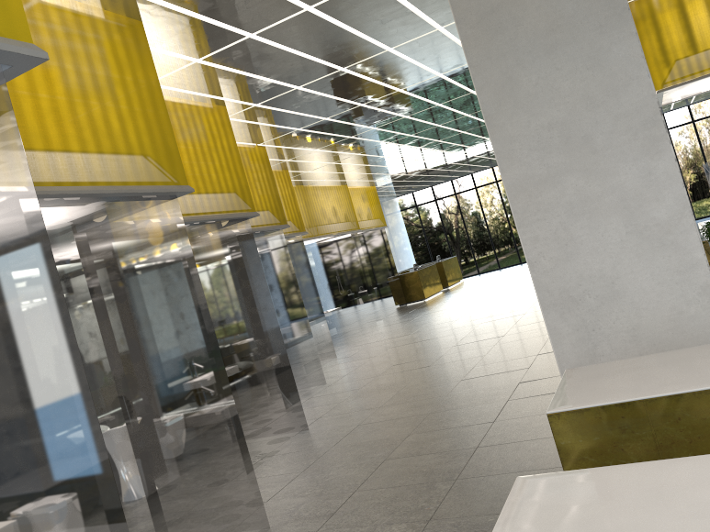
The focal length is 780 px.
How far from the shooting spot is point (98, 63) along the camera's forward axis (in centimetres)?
765

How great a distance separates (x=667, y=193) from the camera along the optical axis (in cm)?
863

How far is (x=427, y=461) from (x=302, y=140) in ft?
37.6

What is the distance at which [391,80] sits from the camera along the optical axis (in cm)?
1604

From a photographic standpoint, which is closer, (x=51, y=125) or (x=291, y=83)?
(x=51, y=125)

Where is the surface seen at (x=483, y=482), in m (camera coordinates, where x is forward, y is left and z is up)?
(8.66, -1.30, -2.28)

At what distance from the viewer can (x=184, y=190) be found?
27.9 ft

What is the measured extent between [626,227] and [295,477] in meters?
5.18

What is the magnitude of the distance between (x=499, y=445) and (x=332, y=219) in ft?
70.8

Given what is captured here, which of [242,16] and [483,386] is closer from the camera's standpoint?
[242,16]

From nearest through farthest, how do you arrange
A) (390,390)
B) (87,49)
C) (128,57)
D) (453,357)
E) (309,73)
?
(87,49)
(128,57)
(309,73)
(390,390)
(453,357)

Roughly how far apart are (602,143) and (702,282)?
1.69 m

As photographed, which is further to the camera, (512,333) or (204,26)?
(512,333)

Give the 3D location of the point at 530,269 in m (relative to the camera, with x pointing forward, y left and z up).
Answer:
(9.11, -1.86, -0.04)

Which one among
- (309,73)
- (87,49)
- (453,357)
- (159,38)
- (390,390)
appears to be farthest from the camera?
(453,357)

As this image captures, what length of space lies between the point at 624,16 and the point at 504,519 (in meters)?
6.19

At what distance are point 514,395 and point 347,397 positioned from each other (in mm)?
4474

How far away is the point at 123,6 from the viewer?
8123 millimetres

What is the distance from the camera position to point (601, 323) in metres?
8.94

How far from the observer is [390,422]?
12788 mm

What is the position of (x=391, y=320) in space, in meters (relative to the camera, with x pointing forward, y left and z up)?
(32.40, -1.37, -2.20)

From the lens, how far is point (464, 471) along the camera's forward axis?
30.2 feet

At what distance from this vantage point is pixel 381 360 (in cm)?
2082
